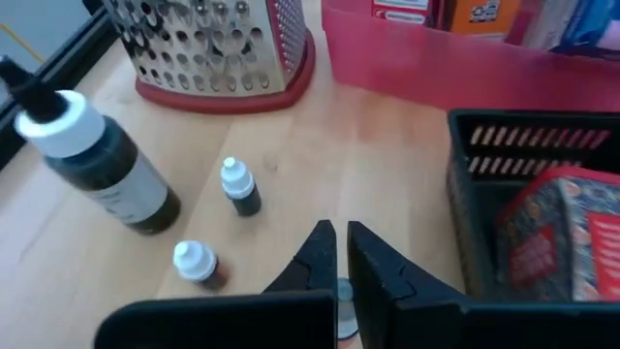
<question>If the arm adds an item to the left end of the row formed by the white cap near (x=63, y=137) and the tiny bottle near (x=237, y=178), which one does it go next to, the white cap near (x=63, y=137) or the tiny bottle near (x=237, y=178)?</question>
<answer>the white cap</answer>
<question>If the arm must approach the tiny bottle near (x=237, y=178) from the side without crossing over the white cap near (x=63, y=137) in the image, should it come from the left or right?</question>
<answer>right</answer>
